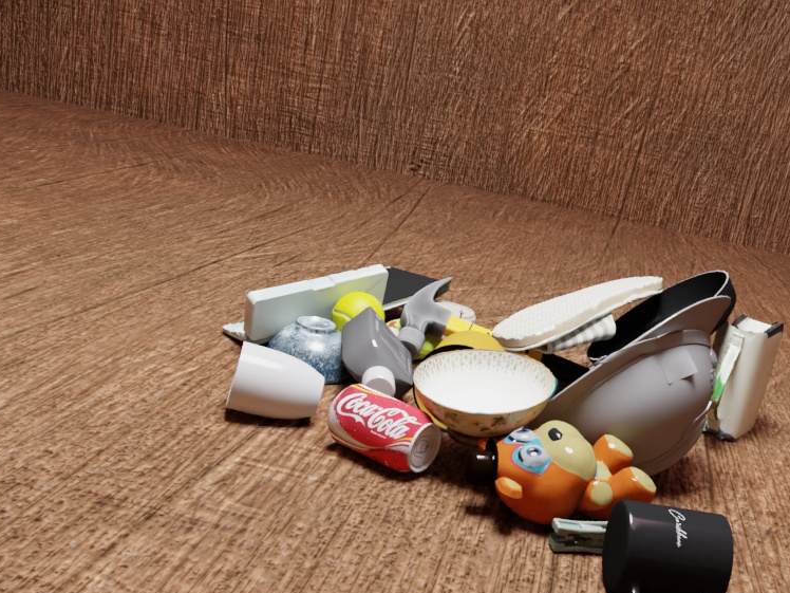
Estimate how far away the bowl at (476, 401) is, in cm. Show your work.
Edge pixels: (414, 395), (556, 384)
Actual size ≈ 14.5 cm
Size in pixels = sqrt((556 - 414)^2 + (395 - 384)^2) = 142 px
Focal length ≈ 970 px
Distance = focal length * actual size / size in pixels = 970 * 14.5 / 142 = 99.0 cm
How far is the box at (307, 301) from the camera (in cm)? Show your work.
Edge pixels: (224, 330), (386, 268)
Actual size ≈ 22.4 cm
Size in pixels = sqrt((386 - 224)^2 + (330 - 268)^2) = 173 px
Distance = focal length * actual size / size in pixels = 970 * 22.4 / 173 = 125.6 cm
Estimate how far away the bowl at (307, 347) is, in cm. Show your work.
Edge pixels: (277, 332), (348, 379)
Actual size ≈ 10.3 cm
Size in pixels = sqrt((348 - 277)^2 + (379 - 332)^2) = 85 px
Distance = focal length * actual size / size in pixels = 970 * 10.3 / 85 = 117.5 cm
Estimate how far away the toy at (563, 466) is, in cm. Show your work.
Edge pixels: (471, 465), (632, 452)
Actual size ≈ 15.2 cm
Size in pixels = sqrt((632 - 471)^2 + (465 - 452)^2) = 162 px
Distance = focal length * actual size / size in pixels = 970 * 15.2 / 162 = 91.0 cm
